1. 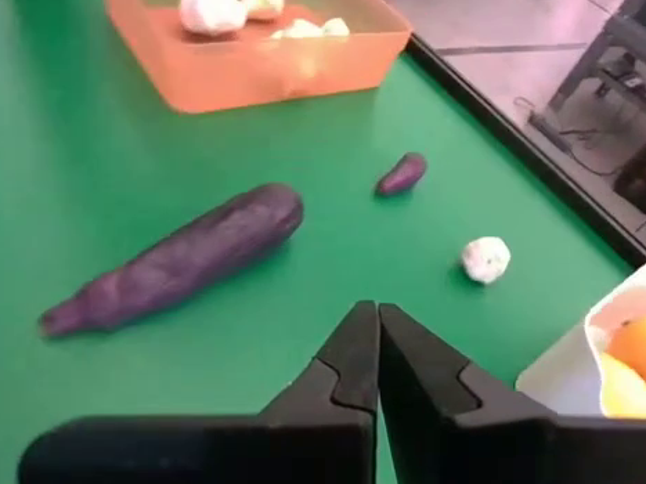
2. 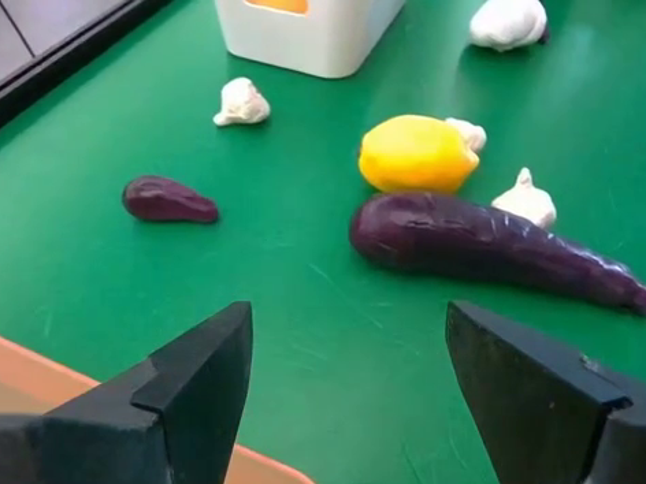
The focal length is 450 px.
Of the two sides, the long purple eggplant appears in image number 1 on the left.
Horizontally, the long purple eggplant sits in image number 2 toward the right.
